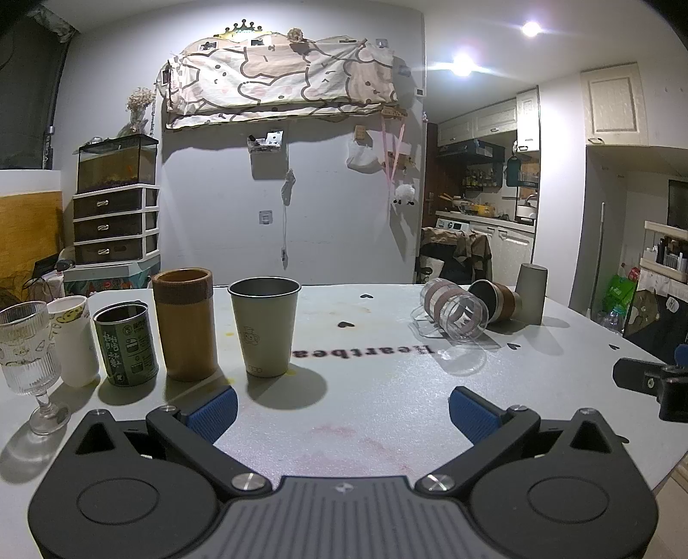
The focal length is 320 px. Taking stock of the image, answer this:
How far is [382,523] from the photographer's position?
0.05 meters

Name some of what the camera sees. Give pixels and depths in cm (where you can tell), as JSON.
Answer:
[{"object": "white paper cup", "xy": [75, 339], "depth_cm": 25.6}, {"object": "upright cream steel cup", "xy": [264, 326], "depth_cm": 32.2}, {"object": "brown cylinder cup", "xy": [185, 323], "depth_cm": 30.5}, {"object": "ribbed stem glass", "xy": [30, 357]}, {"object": "green tin", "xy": [125, 341], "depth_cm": 28.3}]

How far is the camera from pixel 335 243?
127.4 cm

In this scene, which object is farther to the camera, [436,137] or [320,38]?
[436,137]

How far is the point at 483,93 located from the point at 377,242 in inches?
70.40

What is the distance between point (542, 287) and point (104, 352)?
2.299 feet

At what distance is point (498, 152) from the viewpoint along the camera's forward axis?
254.5 centimetres

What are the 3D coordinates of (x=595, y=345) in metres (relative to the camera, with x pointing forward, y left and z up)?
(0.460, -0.467, -0.058)

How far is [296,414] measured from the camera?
0.29 meters

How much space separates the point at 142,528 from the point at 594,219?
6.864 ft

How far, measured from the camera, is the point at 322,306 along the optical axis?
0.59 metres

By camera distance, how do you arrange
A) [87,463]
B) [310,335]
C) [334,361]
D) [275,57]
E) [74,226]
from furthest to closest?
1. [275,57]
2. [74,226]
3. [310,335]
4. [334,361]
5. [87,463]

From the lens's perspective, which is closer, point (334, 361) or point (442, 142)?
point (334, 361)

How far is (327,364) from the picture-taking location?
1.276 feet

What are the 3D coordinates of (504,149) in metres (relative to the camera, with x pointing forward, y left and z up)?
(2.530, -1.550, 1.593)

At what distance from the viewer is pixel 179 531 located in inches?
1.66

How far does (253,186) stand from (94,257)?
66.9 centimetres

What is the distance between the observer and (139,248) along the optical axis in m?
0.94
